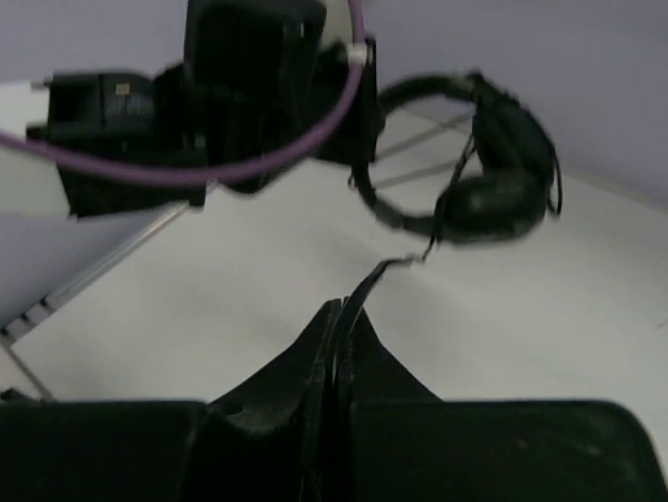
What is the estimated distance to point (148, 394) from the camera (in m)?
0.62

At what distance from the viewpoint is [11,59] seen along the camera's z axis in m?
0.61

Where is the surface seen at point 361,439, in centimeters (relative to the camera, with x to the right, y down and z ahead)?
(0.2, 1.2, 3.2)

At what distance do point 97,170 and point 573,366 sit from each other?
526 millimetres

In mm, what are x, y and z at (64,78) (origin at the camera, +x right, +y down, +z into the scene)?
(-151, -97, 292)

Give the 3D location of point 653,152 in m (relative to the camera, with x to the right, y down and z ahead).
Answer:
(0.446, -0.138, 0.687)

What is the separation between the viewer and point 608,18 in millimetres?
619

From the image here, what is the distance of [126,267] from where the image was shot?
75.3 cm

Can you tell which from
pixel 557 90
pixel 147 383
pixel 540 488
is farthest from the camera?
pixel 557 90

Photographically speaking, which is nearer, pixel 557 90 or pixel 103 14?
pixel 103 14

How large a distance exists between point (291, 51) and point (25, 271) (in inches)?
24.92

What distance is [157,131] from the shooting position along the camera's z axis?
27.4cm

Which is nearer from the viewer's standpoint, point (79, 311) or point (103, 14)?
point (103, 14)

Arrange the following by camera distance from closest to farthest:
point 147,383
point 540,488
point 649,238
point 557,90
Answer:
point 540,488, point 147,383, point 649,238, point 557,90

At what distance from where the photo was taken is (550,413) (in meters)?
0.03

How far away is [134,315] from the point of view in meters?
0.69

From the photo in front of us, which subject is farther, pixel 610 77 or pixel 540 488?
pixel 610 77

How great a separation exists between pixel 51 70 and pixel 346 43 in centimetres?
47.0

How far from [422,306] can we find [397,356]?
0.252 ft

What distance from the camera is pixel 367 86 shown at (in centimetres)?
37.0

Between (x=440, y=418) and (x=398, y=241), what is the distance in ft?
2.28

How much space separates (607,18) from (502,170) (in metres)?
0.36

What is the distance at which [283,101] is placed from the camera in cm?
28.7
